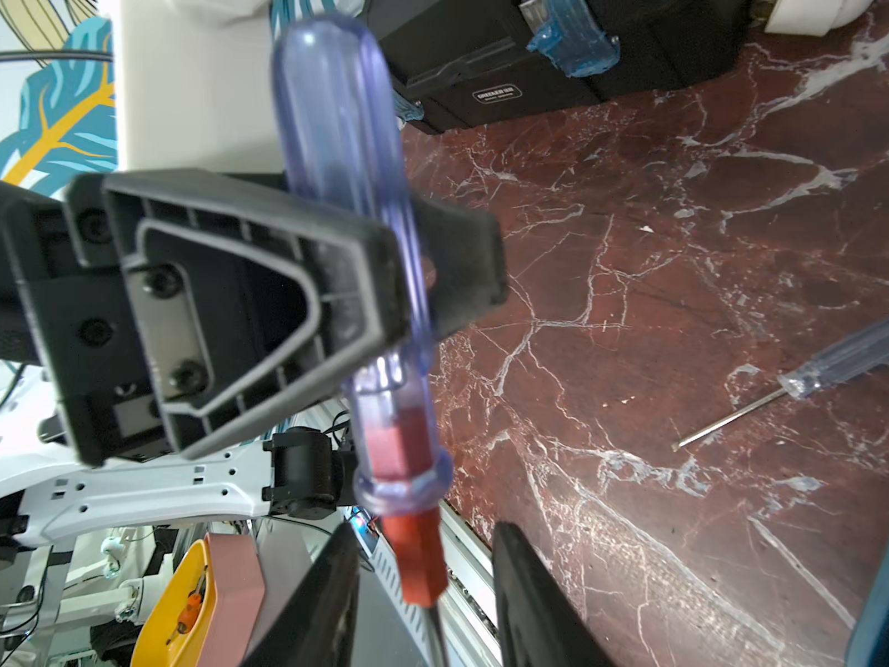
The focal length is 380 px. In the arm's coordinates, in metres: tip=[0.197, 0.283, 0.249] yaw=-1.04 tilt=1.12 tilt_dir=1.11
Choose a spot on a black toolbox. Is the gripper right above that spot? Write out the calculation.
Black toolbox: at (465, 68)
Where the gripper would land: (703, 515)
Offset right in the image ≈ -0.076 m
Offset up in the image ≈ 0.360 m
Image right, in the arm's axes = (cos(yaw), sin(yaw)) = (cos(-1.04), sin(-1.04)) = (0.506, -0.862)
Image up, in the arm's axes = (-sin(yaw), cos(yaw)) = (0.862, 0.506)
Move = offset right × image right + offset up × image up = -0.076 × (0.506, -0.862) + 0.360 × (0.862, 0.506) = (0.272, 0.248) m
Goal = tip + move = (0.197, 0.283) + (0.272, 0.248) = (0.469, 0.531) m
Length of the move = √(0.272² + 0.248²) = 0.368 m
Lined up (within 0.02 m)? 0.368 ≥ 0.02, so no
